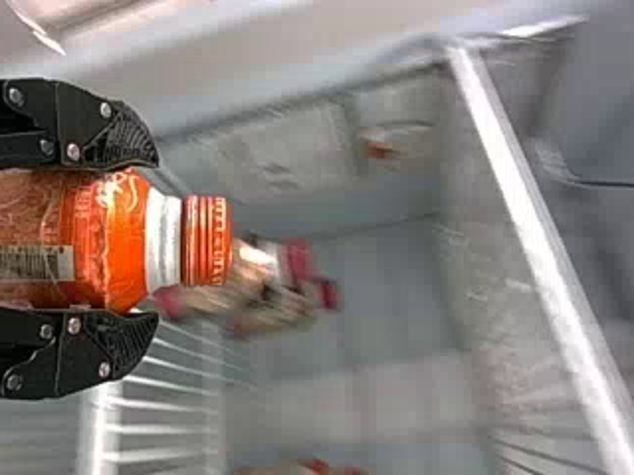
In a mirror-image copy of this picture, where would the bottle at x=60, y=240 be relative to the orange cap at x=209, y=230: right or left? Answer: right
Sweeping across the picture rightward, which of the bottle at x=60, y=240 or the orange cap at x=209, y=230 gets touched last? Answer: the orange cap
